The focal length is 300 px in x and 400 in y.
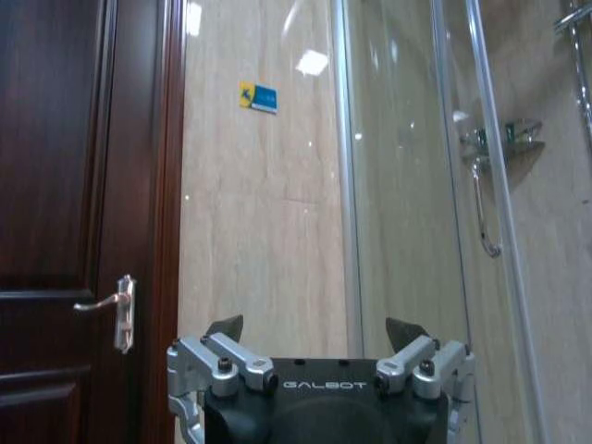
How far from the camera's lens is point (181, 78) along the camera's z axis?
0.808 metres

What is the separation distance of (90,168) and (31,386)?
0.395 m

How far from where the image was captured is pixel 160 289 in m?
0.700

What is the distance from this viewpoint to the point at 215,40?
886 millimetres

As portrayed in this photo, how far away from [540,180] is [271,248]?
43.86 inches

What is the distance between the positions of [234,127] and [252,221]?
21.1 cm

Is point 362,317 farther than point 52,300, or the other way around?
point 362,317

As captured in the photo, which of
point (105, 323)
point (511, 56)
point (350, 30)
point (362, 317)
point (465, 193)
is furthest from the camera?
point (511, 56)

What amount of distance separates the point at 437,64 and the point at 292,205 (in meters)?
0.459

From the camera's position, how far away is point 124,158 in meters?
0.814

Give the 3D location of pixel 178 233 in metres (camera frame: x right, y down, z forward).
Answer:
(-0.297, 0.017, 0.736)

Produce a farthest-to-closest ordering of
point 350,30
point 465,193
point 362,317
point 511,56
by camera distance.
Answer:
point 511,56 > point 350,30 > point 362,317 > point 465,193

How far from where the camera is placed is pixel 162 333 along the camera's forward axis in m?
0.684

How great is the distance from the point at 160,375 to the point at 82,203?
384mm

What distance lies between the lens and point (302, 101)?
975 mm

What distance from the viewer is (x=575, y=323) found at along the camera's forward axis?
105.7 cm

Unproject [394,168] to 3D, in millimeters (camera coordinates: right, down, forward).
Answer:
(262, -114, 827)

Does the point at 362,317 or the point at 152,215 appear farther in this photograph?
the point at 362,317

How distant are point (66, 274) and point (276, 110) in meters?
0.637

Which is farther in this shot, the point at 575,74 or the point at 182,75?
the point at 575,74

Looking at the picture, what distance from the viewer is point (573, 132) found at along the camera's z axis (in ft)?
3.634

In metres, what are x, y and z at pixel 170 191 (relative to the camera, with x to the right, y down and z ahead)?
(-0.320, -0.060, 0.748)

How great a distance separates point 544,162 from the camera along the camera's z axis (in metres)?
1.189
